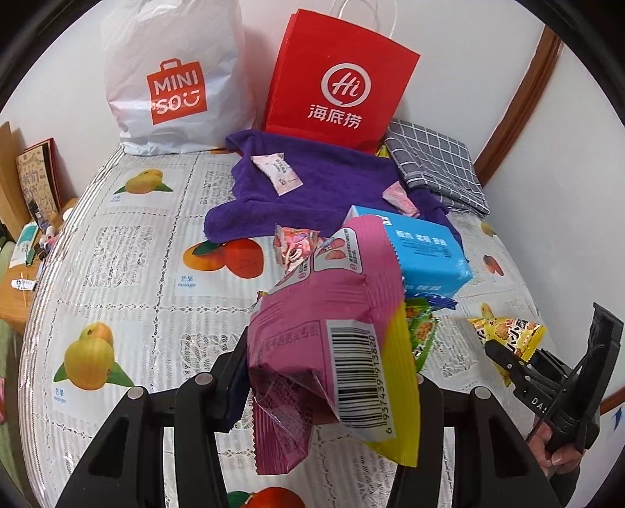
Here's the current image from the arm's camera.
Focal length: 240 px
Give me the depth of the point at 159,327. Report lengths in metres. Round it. Roughly 0.17 m
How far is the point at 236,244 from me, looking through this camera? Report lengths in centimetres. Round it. Roughly 25 cm
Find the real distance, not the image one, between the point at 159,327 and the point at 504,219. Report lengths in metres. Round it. Roughly 0.90 m
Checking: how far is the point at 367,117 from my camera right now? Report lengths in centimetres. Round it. Roughly 37 cm
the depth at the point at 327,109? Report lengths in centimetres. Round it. Roughly 35 cm
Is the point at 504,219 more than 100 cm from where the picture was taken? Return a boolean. False
